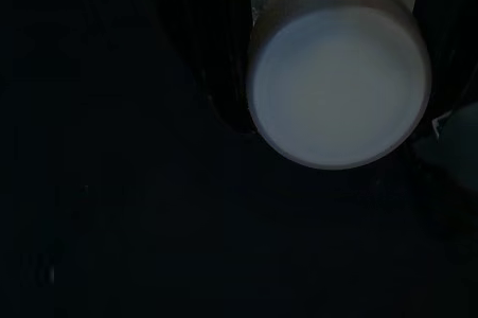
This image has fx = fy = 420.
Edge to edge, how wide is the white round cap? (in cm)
3.4 cm
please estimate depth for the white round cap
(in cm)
7.9 cm
